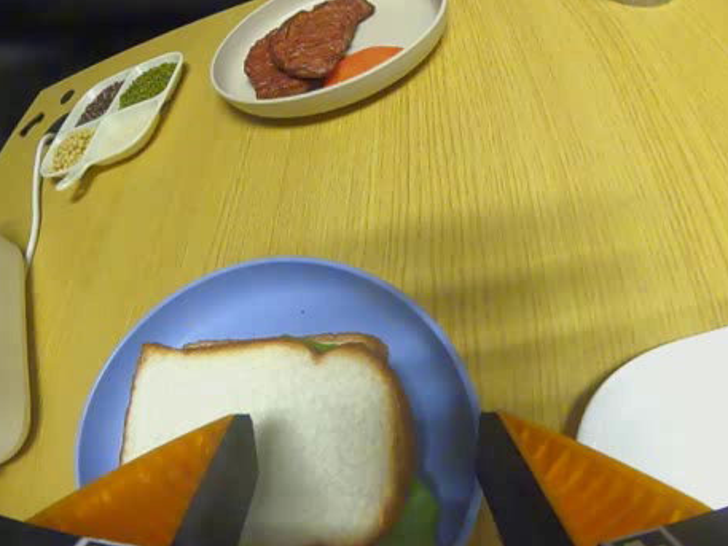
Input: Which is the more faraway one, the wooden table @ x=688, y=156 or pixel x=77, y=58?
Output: pixel x=77, y=58
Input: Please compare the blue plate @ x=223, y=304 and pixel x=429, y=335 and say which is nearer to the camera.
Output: pixel x=429, y=335
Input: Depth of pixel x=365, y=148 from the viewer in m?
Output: 0.319 m
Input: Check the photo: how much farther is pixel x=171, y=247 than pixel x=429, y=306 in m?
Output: 0.088 m
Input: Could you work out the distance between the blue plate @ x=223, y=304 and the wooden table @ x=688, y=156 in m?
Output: 0.262 m
